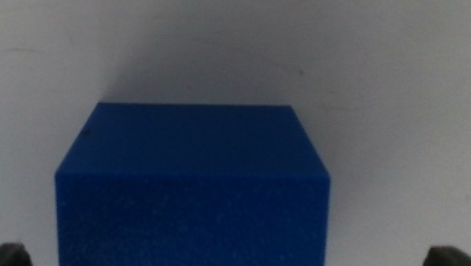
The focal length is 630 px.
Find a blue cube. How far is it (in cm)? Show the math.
Location: (191, 181)
Opposite edges: (59, 238), (324, 238)
Apparent size = 324 - 59 = 265 px
Physical size: about 5.1 cm
Distance = focal length * physical size / apparent size = 630 * 5.1 / 265 = 12.1 cm
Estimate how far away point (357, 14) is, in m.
0.156
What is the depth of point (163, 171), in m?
0.118
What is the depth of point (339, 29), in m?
0.157
